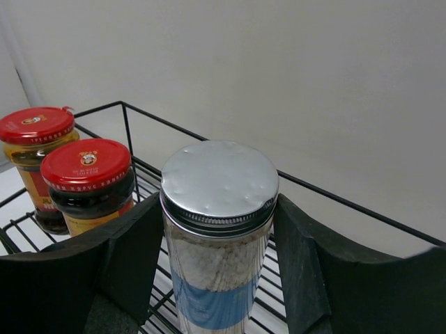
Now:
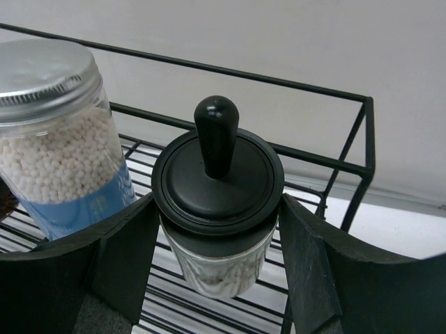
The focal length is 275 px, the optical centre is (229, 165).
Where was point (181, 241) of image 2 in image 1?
moved
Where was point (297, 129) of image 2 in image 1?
[382, 236]
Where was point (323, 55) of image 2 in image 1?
[423, 179]
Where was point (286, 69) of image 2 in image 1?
[382, 183]
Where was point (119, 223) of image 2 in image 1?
on the gripper
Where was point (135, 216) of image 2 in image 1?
on the gripper
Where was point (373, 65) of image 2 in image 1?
out of view
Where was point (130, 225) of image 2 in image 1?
on the gripper
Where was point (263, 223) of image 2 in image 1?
moved
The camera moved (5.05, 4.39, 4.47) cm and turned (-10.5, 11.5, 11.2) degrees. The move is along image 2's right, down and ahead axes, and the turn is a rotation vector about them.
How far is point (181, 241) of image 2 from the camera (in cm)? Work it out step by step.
Match in image 1: it moved, so can't triangulate
Depth by eye ≈ 12.0 cm
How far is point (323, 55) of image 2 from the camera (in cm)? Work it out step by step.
Match in image 1: (423, 179)
Lens distortion: small
With the camera's turn undone = (423, 179) rotated by (10.5, -11.5, -11.2) degrees = (347, 100)
Shift in y = 100 - 55 = 45 px
Pixels from centre = 100 - 165 = -65 px
Depth = (focal length · move down - pixels from centre · move ahead) / shift = (275 · 4.39 - (-65) · 4.47) / 45 = (1207.25 - (-290.55)) / 45 = 1497.8 / 45 = 33.3 cm
